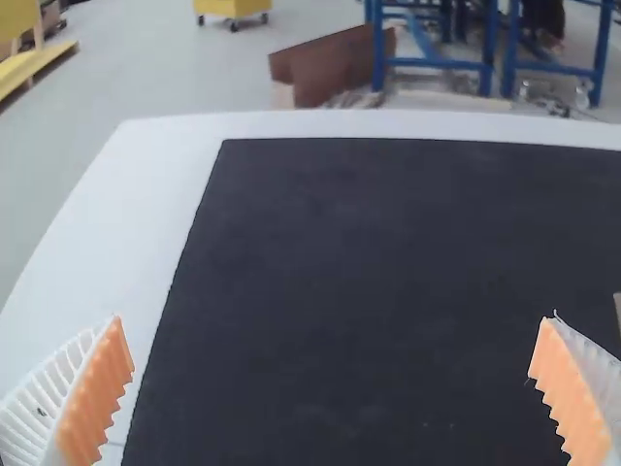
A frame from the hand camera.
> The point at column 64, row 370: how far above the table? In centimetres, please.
approximately 34.7 cm
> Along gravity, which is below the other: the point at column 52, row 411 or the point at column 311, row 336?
the point at column 311, row 336
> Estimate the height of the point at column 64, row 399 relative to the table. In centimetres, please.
approximately 34.9 cm
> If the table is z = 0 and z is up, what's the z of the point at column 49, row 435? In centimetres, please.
approximately 35.2 cm
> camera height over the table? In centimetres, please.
approximately 43.1 cm
